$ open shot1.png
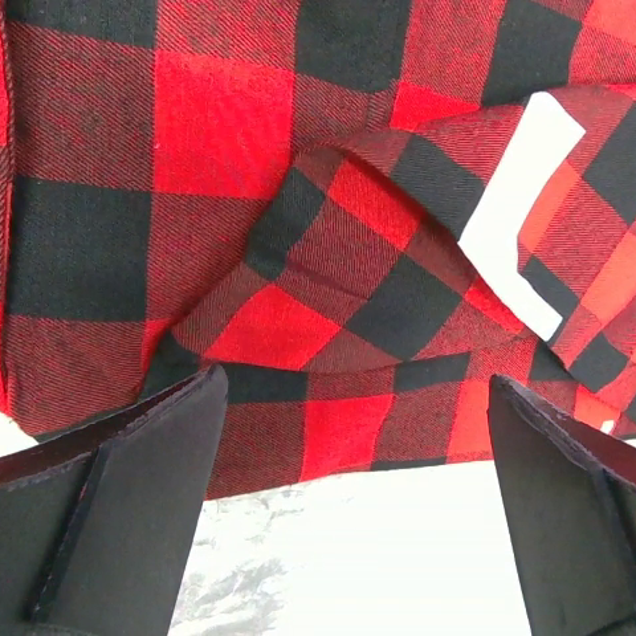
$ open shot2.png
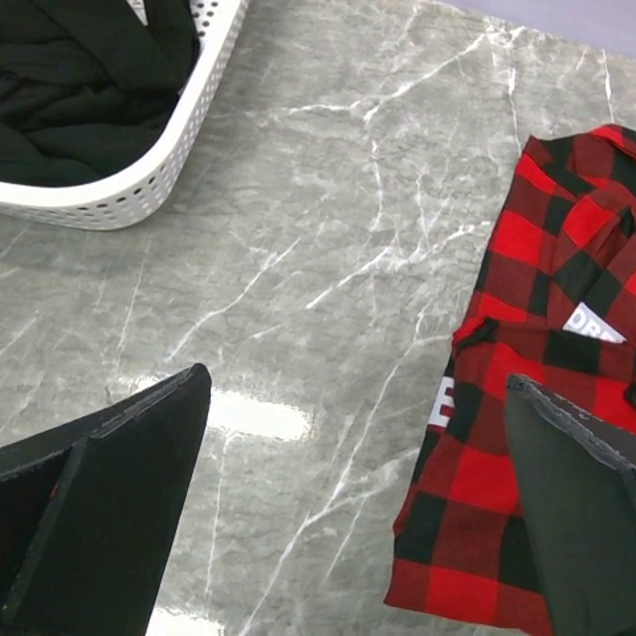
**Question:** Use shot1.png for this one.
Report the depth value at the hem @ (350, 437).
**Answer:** around 22.0 centimetres

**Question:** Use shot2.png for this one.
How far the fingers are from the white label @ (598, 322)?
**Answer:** around 31.1 centimetres

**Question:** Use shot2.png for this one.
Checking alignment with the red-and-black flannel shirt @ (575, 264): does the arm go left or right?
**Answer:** right

